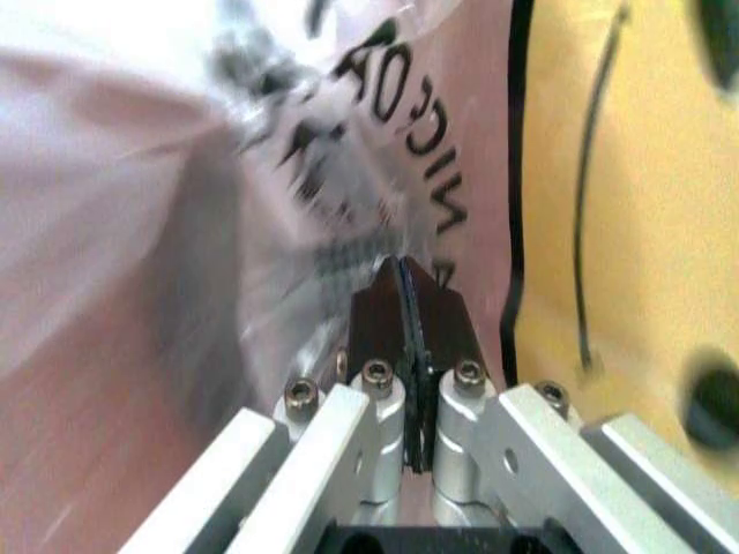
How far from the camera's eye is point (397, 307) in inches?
4.56

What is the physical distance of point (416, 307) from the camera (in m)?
0.116

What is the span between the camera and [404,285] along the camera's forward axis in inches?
4.95
